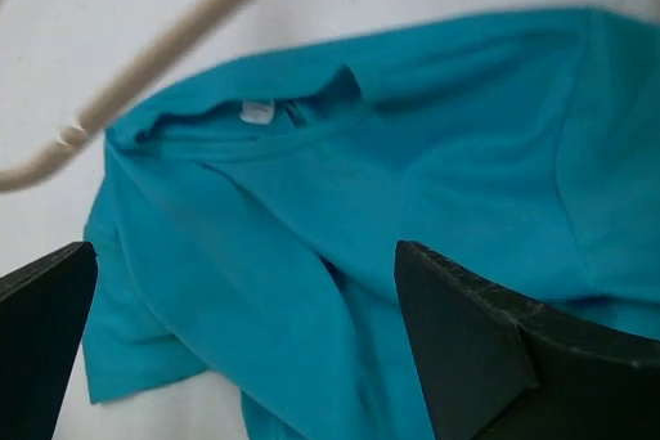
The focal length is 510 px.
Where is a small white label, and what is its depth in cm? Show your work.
Location: (255, 112)
Edges: (241, 113), (273, 113)
Size in pixels = 273 - 241 = 32 px
True size ≈ 2.5 cm
Depth = focal length · true size / size in pixels = 510 · 2.5 / 32 = 39.8 cm
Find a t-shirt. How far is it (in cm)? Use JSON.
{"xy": [498, 139], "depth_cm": 28.7}
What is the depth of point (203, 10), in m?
0.416
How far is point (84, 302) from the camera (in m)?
0.143
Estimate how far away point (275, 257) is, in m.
0.324
